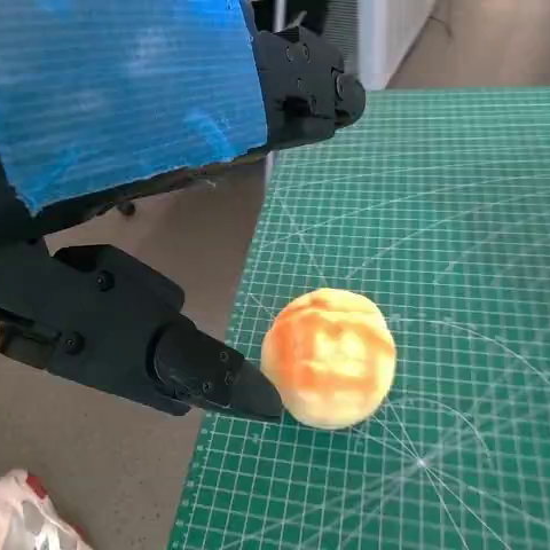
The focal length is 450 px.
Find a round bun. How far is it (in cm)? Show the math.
Location: (329, 356)
Edge pixels: (294, 299), (369, 416)
Span in pixels = sqrt((369 - 294)^2 + (416 - 299)^2) = 139 px
Real span ≈ 7.2 cm
Distance = focal length * real span / span in pixels = 450 * 7.2 / 139 = 23.3 cm
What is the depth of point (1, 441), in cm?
109.7
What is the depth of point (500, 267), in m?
0.289
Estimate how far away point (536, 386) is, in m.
0.241
